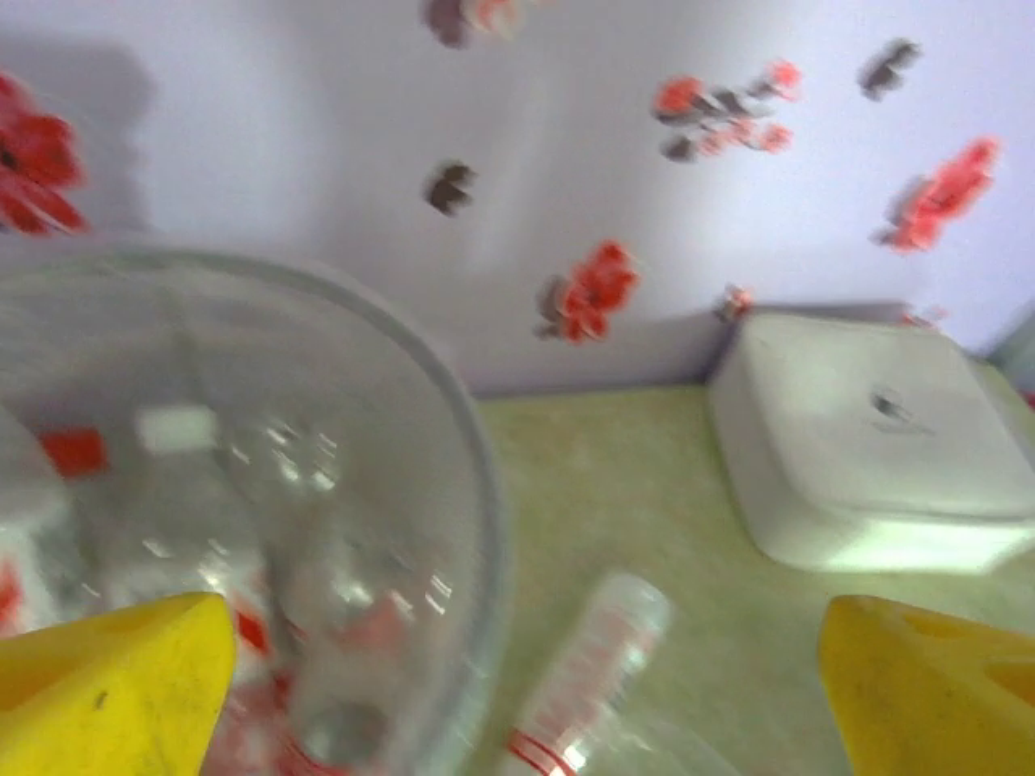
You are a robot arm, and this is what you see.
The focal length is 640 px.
The span of the white cap at pixel [181, 427] along its longest direction is 4cm.
Measured across, the white cap at pixel [181, 427] comes to 2cm.
